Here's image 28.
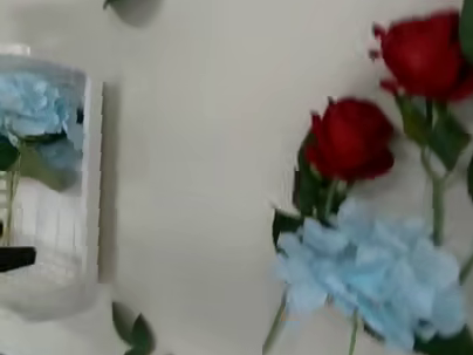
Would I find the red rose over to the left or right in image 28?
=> Right
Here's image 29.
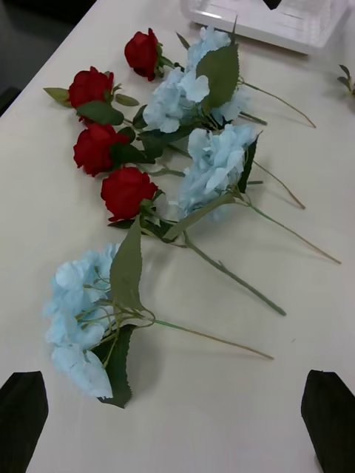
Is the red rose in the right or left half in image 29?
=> Left
